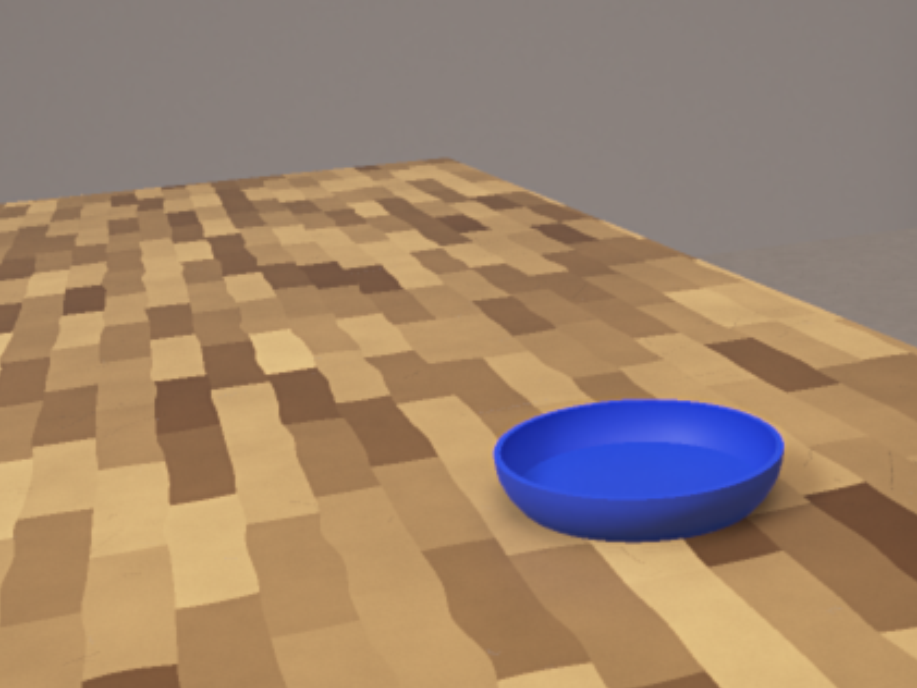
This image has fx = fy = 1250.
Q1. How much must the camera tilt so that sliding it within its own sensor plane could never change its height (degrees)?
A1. Approx. 75°.

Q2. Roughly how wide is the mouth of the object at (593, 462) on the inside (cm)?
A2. Approx. 7.5cm.

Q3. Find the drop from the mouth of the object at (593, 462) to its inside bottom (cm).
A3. Approx. 1.2cm.

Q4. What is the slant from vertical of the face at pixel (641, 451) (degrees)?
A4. Approx. 89°.

